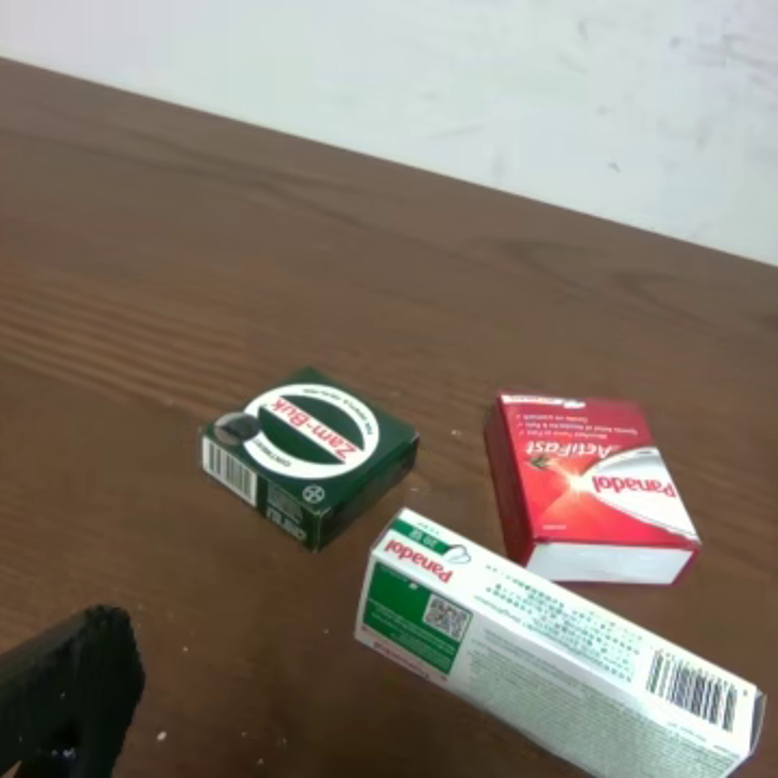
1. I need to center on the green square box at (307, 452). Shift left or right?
Looks like left.
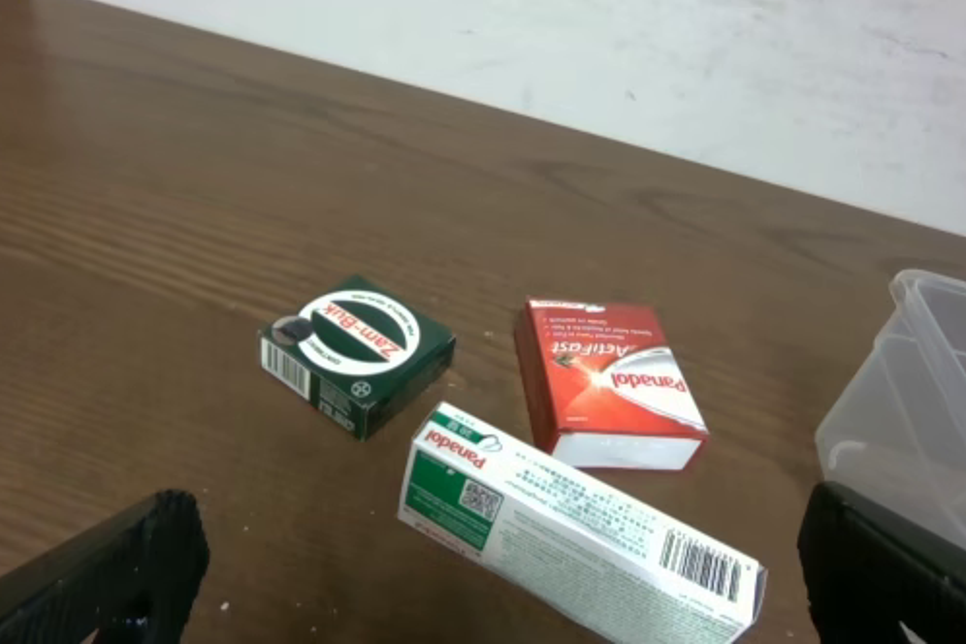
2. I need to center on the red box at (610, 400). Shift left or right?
Looks like right.
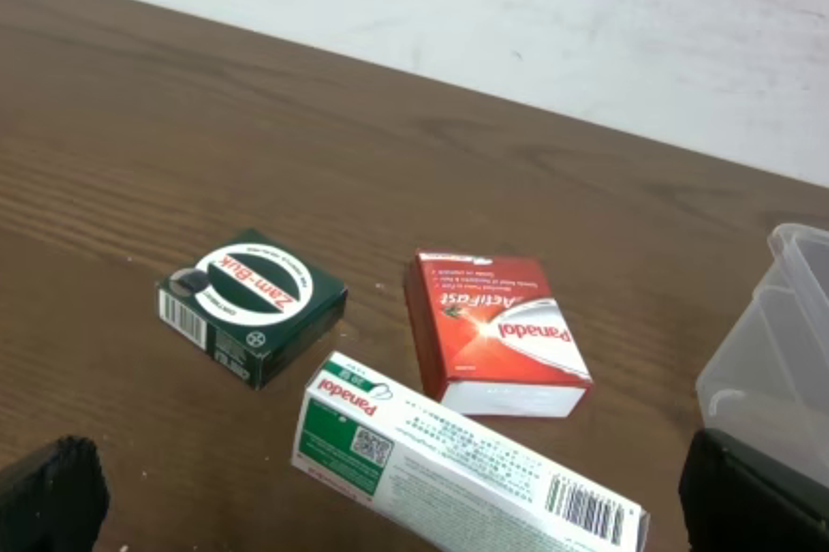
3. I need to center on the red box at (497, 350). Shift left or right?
Looks like right.
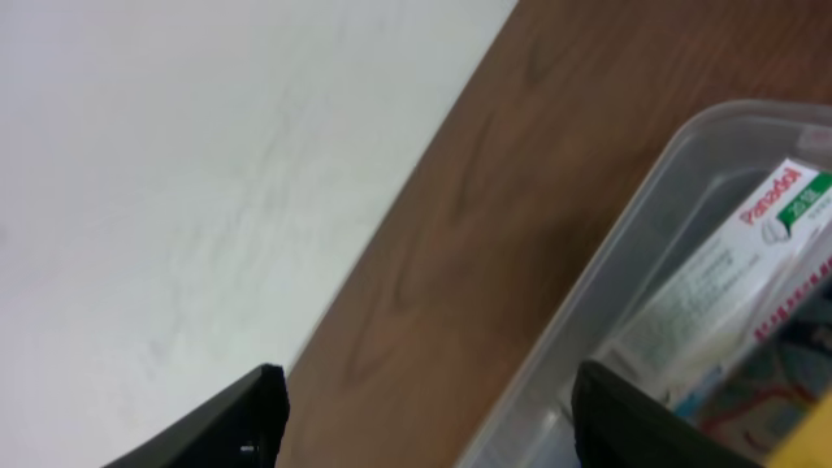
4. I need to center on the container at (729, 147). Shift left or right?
Looks like right.
